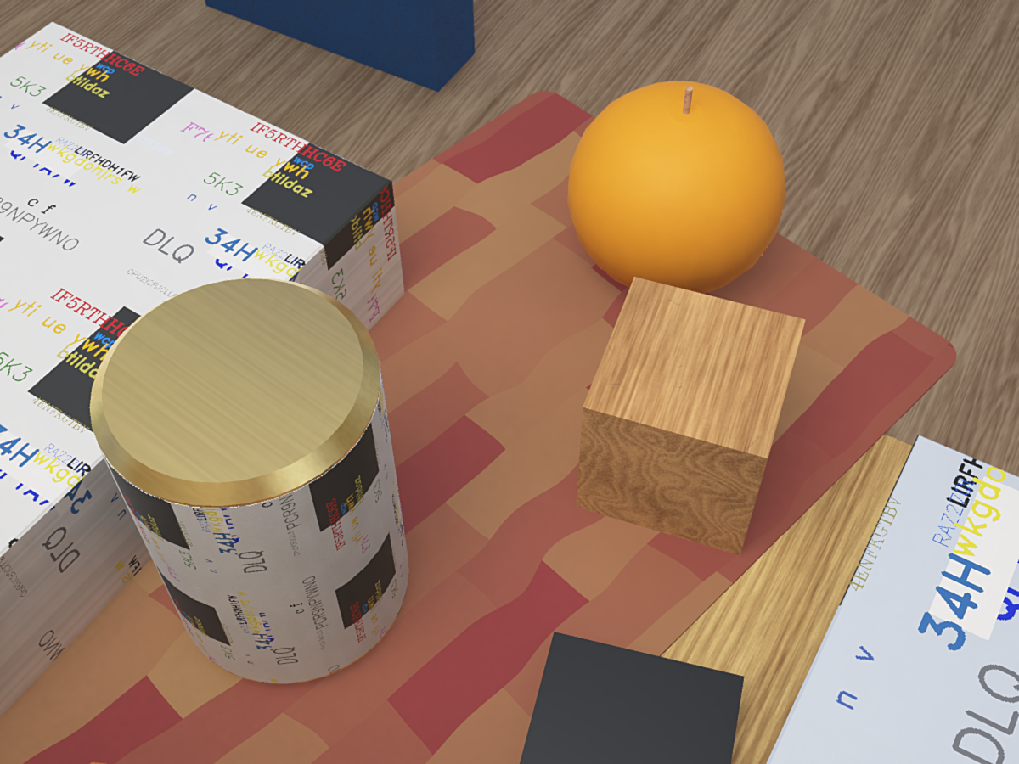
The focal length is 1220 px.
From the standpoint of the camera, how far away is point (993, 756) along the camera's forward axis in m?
0.283

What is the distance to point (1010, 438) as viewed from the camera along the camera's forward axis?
4.185 ft

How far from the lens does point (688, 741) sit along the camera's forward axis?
1.165ft

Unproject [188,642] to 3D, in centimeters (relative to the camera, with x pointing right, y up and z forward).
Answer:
(-10.1, -8.2, 38.4)

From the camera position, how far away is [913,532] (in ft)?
1.049

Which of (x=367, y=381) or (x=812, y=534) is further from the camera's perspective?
(x=812, y=534)

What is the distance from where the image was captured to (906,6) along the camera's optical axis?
5.700 feet

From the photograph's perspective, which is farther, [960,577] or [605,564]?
[605,564]

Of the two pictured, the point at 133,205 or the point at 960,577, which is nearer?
the point at 960,577

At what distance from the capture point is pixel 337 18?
5.314 feet

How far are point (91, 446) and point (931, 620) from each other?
23.8 cm

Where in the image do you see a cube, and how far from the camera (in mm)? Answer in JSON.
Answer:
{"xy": [685, 413], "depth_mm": 367}

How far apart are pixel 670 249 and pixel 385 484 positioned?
0.147 meters

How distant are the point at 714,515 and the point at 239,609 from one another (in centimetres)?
15.2

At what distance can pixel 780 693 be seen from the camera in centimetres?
37.4

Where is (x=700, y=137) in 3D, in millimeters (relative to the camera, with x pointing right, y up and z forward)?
(66, 84, 420)

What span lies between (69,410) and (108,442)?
74 millimetres

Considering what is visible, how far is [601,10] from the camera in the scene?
5.695 ft
